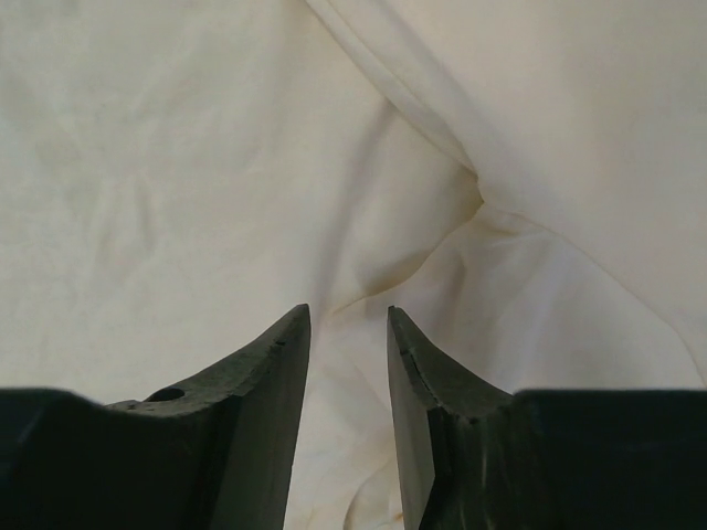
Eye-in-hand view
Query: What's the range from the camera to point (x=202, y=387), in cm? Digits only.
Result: 8.0
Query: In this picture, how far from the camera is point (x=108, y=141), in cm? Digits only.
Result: 15.9
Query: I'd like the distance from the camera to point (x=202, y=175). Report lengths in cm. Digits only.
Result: 16.6
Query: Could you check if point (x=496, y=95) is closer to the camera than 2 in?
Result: nope
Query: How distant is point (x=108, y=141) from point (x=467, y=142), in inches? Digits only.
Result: 5.2
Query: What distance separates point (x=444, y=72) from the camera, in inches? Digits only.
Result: 5.8
